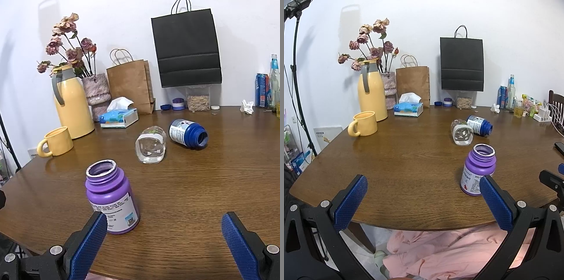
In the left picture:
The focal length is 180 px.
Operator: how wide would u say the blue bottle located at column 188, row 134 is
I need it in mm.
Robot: 63 mm
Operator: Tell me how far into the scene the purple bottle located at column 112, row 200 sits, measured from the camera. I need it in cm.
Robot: 21.1 cm
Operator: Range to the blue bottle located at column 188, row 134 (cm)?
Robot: 41.3 cm
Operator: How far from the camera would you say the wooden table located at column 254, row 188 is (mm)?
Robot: 286 mm
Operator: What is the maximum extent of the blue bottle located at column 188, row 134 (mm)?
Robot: 103 mm
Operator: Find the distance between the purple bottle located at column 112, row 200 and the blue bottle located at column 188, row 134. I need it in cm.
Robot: 26.0 cm
